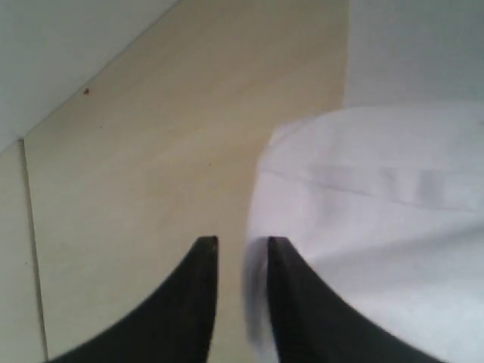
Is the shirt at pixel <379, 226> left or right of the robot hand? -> right
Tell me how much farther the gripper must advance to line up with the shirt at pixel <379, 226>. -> 0.067 meters
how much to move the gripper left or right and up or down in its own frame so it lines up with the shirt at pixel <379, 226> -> right 0.069 meters, down 0.024 meters
